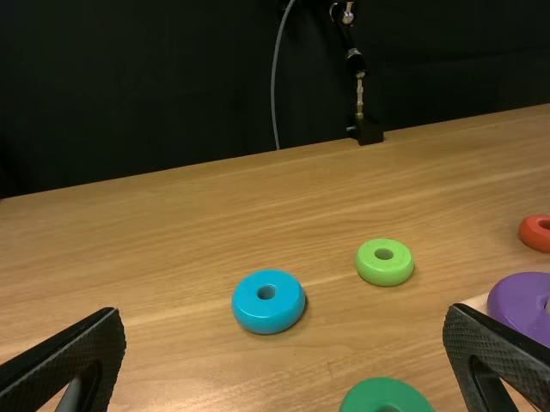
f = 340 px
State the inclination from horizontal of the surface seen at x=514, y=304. 3°
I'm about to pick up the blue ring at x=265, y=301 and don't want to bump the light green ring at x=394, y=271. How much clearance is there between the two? 6 cm
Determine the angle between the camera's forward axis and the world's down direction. 60°
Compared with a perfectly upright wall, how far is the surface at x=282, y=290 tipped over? 87°
